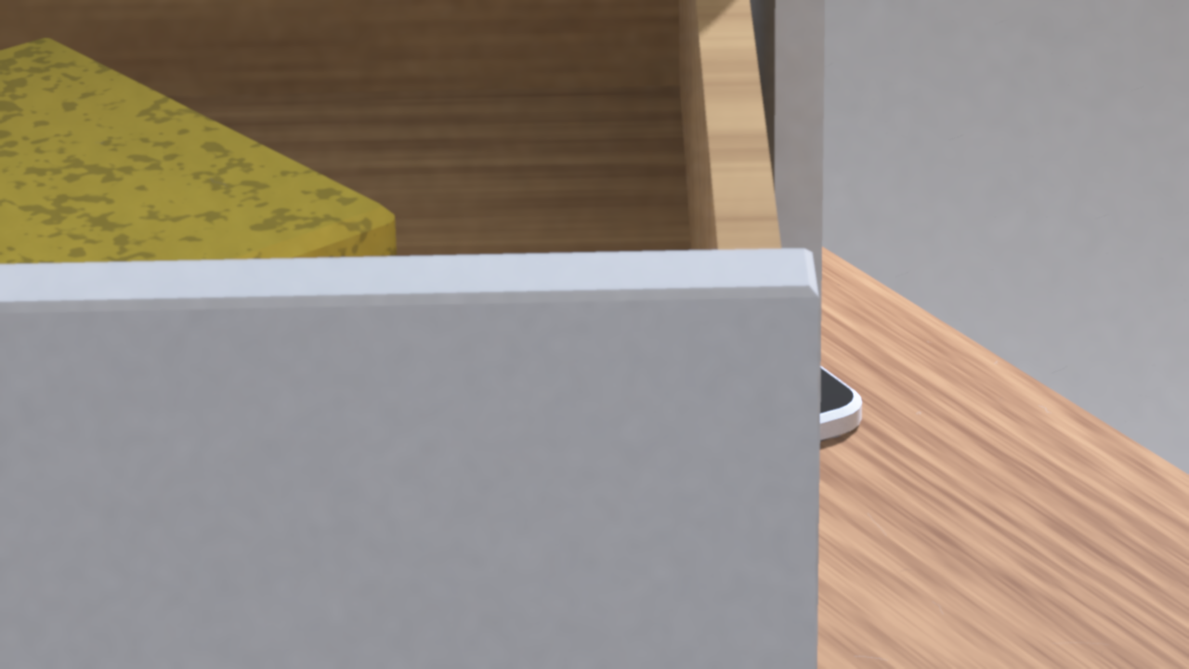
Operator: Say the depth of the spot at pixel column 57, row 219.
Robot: roughly 493 millimetres
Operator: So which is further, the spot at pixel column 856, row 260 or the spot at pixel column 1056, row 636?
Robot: the spot at pixel column 856, row 260
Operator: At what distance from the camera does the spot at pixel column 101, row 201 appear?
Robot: roughly 499 millimetres
